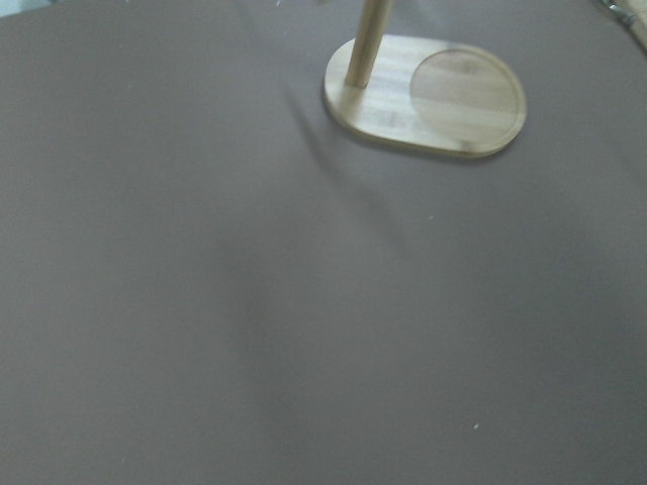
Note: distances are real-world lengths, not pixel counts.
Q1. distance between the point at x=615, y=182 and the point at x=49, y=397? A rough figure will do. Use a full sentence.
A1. Going straight from the point at x=615, y=182 to the point at x=49, y=397 covers 0.57 m.

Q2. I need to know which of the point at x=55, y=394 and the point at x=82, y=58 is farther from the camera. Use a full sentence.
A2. Of the pair the point at x=55, y=394 and the point at x=82, y=58, the one farther out is the point at x=82, y=58.

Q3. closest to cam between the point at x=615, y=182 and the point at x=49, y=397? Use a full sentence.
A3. Between the point at x=615, y=182 and the point at x=49, y=397, the one closer to the camera is the point at x=49, y=397.

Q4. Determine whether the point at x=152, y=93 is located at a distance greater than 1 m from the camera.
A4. No

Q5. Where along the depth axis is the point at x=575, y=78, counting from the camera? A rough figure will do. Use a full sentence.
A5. The distance between the camera and the point at x=575, y=78 comes out to 0.54 m.

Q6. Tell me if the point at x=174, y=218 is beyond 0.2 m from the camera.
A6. Yes

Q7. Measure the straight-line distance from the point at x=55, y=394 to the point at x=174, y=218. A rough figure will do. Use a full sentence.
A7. Measured in 3D, the distance from the point at x=55, y=394 to the point at x=174, y=218 is 0.17 m.

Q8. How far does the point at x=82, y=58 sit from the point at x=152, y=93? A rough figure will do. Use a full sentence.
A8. The vector from the point at x=152, y=93 to the point at x=82, y=58 has a length of 0.08 m.

